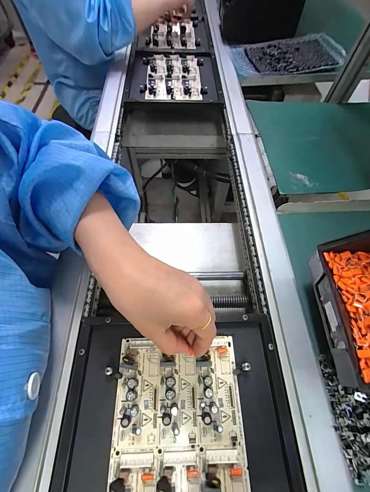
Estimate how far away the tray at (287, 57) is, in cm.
67.6
